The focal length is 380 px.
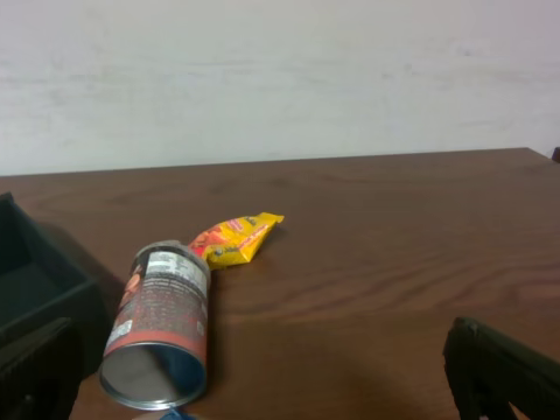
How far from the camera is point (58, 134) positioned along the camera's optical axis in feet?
1.779

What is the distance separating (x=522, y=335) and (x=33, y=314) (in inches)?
14.22

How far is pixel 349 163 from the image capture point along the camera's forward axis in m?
0.606

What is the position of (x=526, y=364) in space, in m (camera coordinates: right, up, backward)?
(0.046, -0.029, -0.073)

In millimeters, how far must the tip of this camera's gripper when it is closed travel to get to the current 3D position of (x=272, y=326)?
233

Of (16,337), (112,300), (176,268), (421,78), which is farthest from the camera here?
(421,78)

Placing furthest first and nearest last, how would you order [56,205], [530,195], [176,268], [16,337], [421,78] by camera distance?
[421,78], [530,195], [56,205], [176,268], [16,337]

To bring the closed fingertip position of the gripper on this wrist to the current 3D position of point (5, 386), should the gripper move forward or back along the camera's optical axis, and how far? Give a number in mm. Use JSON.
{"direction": "back", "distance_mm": 29}

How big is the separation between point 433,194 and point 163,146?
397 millimetres

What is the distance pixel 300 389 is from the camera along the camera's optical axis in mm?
270

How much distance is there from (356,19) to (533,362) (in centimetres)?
53.4

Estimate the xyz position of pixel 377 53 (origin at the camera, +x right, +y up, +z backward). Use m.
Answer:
(0.138, 0.224, -0.546)

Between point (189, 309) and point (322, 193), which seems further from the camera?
point (322, 193)

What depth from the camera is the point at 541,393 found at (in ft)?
0.218

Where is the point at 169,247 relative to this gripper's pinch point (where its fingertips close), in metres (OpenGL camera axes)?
(-0.081, 0.005, -0.198)

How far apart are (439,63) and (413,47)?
50 millimetres

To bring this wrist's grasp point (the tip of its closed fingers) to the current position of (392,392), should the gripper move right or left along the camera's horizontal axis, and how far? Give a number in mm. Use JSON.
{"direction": "right", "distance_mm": 84}

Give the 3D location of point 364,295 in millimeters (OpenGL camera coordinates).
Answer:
(77, -79, -352)

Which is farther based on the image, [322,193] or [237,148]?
[237,148]

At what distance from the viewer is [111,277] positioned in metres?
0.366

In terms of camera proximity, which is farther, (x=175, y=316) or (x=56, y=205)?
(x=56, y=205)

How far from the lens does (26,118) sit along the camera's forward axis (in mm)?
523

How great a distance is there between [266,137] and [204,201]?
0.515ft

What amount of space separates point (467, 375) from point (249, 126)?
1.716 feet

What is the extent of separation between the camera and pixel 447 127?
2.044 feet

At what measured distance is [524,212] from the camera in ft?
1.588

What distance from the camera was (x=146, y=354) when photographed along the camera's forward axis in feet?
0.725
